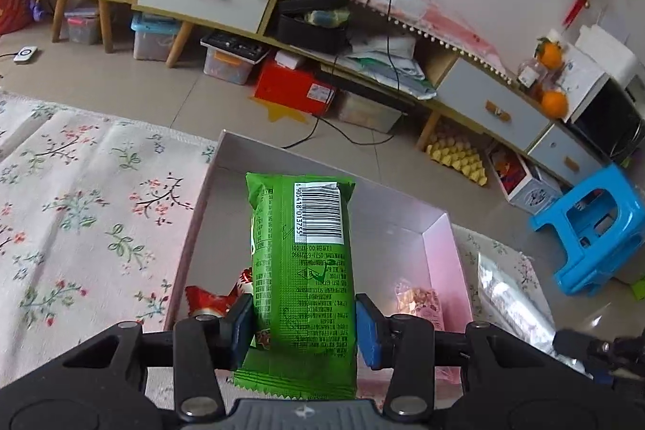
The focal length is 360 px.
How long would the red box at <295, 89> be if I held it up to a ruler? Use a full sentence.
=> Taking its longest dimension, the red box at <295, 89> measures about 8.7 inches.
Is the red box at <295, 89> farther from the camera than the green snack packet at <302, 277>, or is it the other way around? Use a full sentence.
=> Looking at the red box at <295, 89> and the green snack packet at <302, 277>, the one further back is the red box.
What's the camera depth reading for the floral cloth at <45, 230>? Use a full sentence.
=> From the lens, the floral cloth at <45, 230> is about 8.4 inches away.
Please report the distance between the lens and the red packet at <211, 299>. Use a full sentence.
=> The distance between the camera and the red packet at <211, 299> comes out to 7.8 inches.
